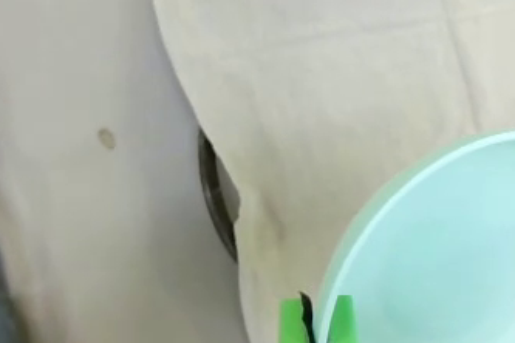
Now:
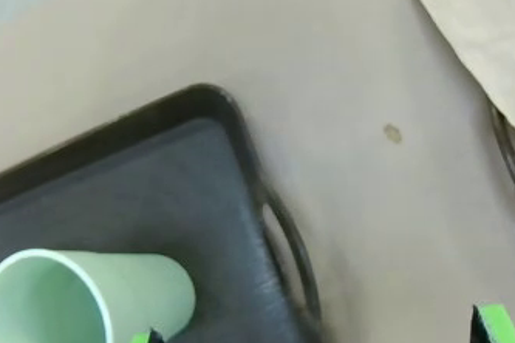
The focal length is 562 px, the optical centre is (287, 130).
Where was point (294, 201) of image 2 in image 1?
[5, 193]
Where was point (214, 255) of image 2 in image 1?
out of view
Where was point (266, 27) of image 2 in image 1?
[3, 6]
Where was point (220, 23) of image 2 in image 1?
out of view
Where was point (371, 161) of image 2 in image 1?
[81, 164]
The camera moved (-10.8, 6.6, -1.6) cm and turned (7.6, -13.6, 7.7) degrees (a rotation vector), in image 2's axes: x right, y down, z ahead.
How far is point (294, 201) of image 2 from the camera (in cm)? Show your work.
Same point in image 1: (5, 193)
Lens distortion: too large to triangulate
Depth by eye ~ 42.1 cm
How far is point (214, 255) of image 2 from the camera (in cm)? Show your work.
Same point in image 1: out of view, so can't triangulate
Depth by eye ~ 42.0 cm
